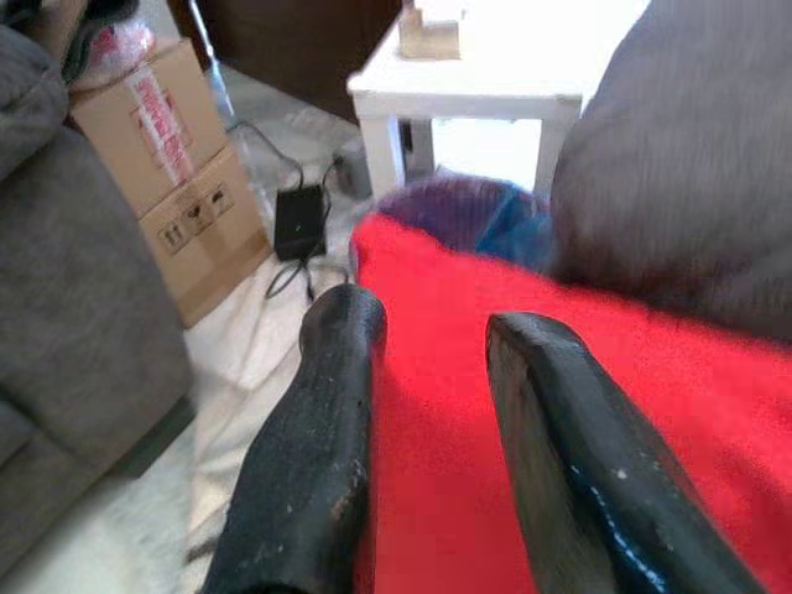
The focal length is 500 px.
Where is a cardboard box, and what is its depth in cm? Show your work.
Position in the image: (152, 124)
Opposite edges: (127, 76), (193, 173)
Span in the image = sqrt((193 - 127)**2 + (173 - 76)**2) = 117 px
True span ~ 16.1 cm
Distance from the camera = focal length * true span / span in the image = 500 * 16.1 / 117 = 68.8 cm
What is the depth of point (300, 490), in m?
0.05
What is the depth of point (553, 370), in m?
0.07
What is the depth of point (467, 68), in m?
0.73
